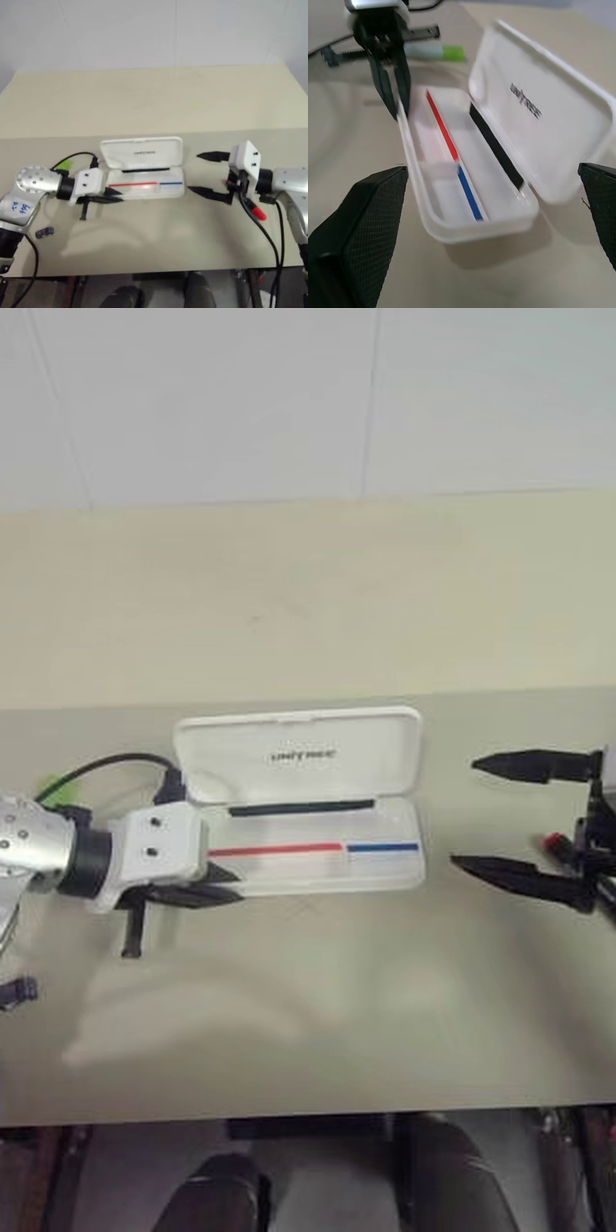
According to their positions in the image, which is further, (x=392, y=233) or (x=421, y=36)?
(x=421, y=36)

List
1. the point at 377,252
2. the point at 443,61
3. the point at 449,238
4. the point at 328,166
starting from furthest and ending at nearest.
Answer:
the point at 443,61
the point at 328,166
the point at 449,238
the point at 377,252

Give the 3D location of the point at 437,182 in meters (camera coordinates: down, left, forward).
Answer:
(0.024, 0.021, 0.218)

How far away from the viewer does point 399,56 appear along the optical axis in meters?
0.268

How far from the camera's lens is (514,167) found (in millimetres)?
220

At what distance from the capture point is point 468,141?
0.845ft

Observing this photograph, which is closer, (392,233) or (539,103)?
(392,233)

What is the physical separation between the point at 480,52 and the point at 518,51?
0.068 m

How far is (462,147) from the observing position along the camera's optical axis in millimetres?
251

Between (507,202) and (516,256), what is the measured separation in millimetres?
44

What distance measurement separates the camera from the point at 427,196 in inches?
7.20

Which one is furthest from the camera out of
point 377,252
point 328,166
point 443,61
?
point 443,61

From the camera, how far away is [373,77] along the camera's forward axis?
0.266 metres

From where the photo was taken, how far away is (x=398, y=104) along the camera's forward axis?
26.7 centimetres

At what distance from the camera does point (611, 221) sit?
0.078 meters

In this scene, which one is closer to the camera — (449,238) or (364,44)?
(449,238)

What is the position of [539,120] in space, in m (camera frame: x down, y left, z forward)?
(-0.027, -0.065, 0.207)

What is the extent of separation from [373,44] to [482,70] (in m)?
0.117

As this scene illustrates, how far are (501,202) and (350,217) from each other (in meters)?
0.158

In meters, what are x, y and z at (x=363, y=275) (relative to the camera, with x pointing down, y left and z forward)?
(0.030, 0.024, 0.064)

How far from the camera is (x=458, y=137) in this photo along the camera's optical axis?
26.1 centimetres
